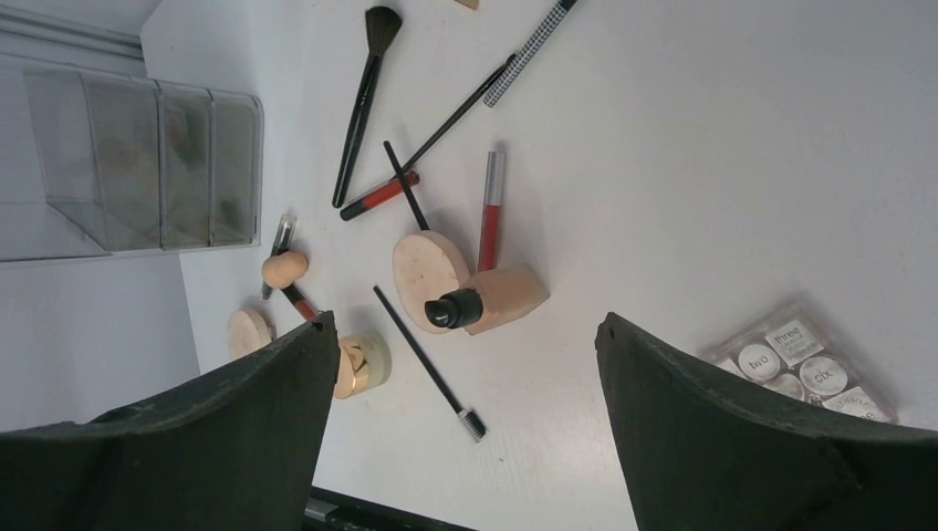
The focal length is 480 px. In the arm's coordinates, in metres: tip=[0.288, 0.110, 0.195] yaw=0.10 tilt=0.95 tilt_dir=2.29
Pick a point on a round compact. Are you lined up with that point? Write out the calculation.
Round compact: at (760, 364)
Where the gripper would land if lowered straight down: (660, 253)
Gap right in the picture ≈ 0.062 m
Gap up in the picture ≈ -0.055 m
Picture right, in the arm's axes = (cos(yaw), sin(yaw)) = (cos(0.10), sin(0.10)) = (0.995, 0.100)
Picture up, in the arm's axes = (-sin(yaw), cos(yaw)) = (-0.100, 0.995)
Move = gap right × picture right + gap up × picture up = 0.062 × (0.995, 0.100) + (-0.055) × (-0.100, 0.995) = (0.067, -0.049) m
New position = tip + move = (0.288, 0.110) + (0.067, -0.049) = (0.355, 0.061) m
Length of the move = √(0.067² + (-0.049)²) = 0.083 m
Lined up (within 0.02 m)? 0.083 ≥ 0.02, so no
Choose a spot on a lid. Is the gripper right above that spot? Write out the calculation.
Lid: at (454, 312)
Where the gripper would land if lowered straight down: (660, 253)
Gap right in the picture ≈ -0.091 m
Gap up in the picture ≈ -0.034 m
Picture right, in the arm's axes = (cos(yaw), sin(yaw)) = (cos(0.10), sin(0.10)) = (0.995, 0.100)
Picture up, in the arm's axes = (-sin(yaw), cos(yaw)) = (-0.100, 0.995)
Move = gap right × picture right + gap up × picture up = -0.091 × (0.995, 0.100) + (-0.034) × (-0.100, 0.995) = (-0.087, -0.043) m
New position = tip + move = (0.288, 0.110) + (-0.087, -0.043) = (0.201, 0.067) m
Length of the move = √((-0.087)² + (-0.043)²) = 0.097 m
Lined up (within 0.02 m)? 0.097 ≥ 0.02, so no
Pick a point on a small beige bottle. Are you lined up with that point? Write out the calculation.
Small beige bottle: at (499, 295)
Where the gripper would land if lowered straight down: (660, 253)
Gap right in the picture ≈ -0.084 m
Gap up in the picture ≈ -0.030 m
Picture right, in the arm's axes = (cos(yaw), sin(yaw)) = (cos(0.10), sin(0.10)) = (0.995, 0.100)
Picture up, in the arm's axes = (-sin(yaw), cos(yaw)) = (-0.100, 0.995)
Move = gap right × picture right + gap up × picture up = -0.084 × (0.995, 0.100) + (-0.030) × (-0.100, 0.995) = (-0.081, -0.038) m
New position = tip + move = (0.288, 0.110) + (-0.081, -0.038) = (0.207, 0.072) m
Length of the move = √((-0.081)² + (-0.038)²) = 0.089 m
Lined up (within 0.02 m)? 0.089 ≥ 0.02, so no
